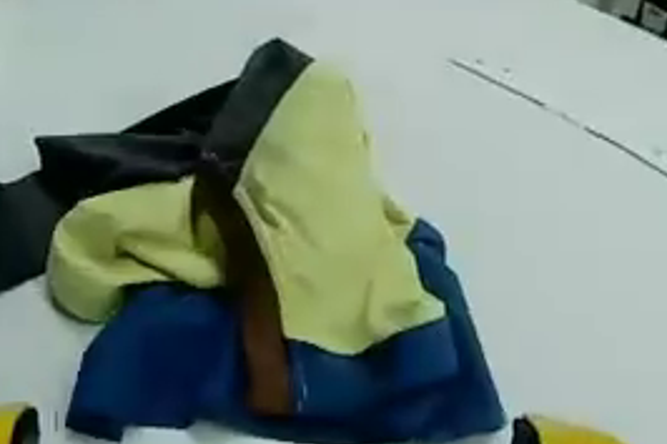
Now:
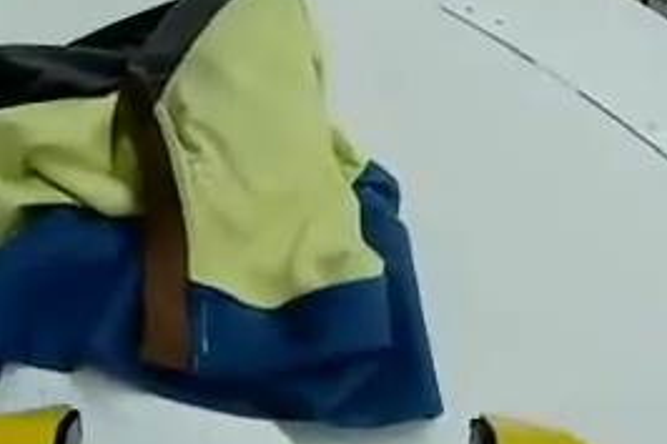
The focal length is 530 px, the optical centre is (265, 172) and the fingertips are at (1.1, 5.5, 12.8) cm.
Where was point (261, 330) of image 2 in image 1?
[348, 373]
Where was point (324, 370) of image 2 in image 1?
[405, 400]
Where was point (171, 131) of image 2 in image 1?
[253, 211]
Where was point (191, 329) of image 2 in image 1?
[291, 379]
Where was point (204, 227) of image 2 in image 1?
[290, 290]
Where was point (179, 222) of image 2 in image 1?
[270, 288]
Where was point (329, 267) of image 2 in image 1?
[399, 314]
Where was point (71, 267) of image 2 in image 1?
[176, 336]
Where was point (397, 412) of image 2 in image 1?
[466, 429]
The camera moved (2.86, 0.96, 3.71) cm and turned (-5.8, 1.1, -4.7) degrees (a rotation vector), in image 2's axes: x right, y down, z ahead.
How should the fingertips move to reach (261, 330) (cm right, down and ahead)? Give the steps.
In image 1: (348, 373)
Lens distortion: too large to triangulate
Estimated depth ≈ 19.9 cm
Right of the camera ≈ -0.2 cm
Down from the camera ≈ 6.1 cm
From the fingertips = (right, down, depth) − fingertips = (-0.2, 6.1, 19.9) − (1.1, 5.5, 12.8) = (-1.3, 0.6, 7.1) cm
Between the fingers? no
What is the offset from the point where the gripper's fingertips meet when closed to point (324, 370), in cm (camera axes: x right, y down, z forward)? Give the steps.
In image 1: (405, 400)
Lens distortion: too large to triangulate
Estimated depth ≈ 18.3 cm
Right of the camera ≈ 2.1 cm
Down from the camera ≈ 7.2 cm
From the fingertips = (right, down, depth) − fingertips = (2.1, 7.2, 18.3) − (1.1, 5.5, 12.8) = (1.0, 1.7, 5.5) cm
Between the fingers? no
